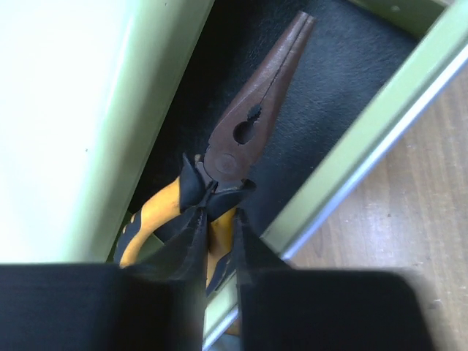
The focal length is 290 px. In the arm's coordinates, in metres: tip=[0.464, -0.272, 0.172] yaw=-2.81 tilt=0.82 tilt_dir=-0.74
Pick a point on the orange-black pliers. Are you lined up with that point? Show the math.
Orange-black pliers: at (215, 178)
Going straight down, the gripper lands at: (268, 191)
Error right in the picture ≈ 0.010 m, ignoring height (the point only appears left of the landing spot because of the viewpoint)
Error up in the picture ≈ 0.024 m
Picture right, in the arm's axes = (cos(yaw), sin(yaw)) = (cos(-2.81), sin(-2.81)) = (-0.946, -0.326)
Picture up, in the arm's axes = (-sin(yaw), cos(yaw)) = (0.326, -0.946)
Move = error right * picture right + error up * picture up = 0.010 * (-0.946, -0.326) + 0.024 * (0.326, -0.946) = (-0.002, -0.026) m
New position = tip + move = (0.464, -0.272) + (-0.002, -0.026) = (0.462, -0.298) m
Length of the move = sqrt((-0.002)^2 + (-0.026)^2) = 0.026 m
Lined up (within 0.02 m)? 0.026 >= 0.02, so no
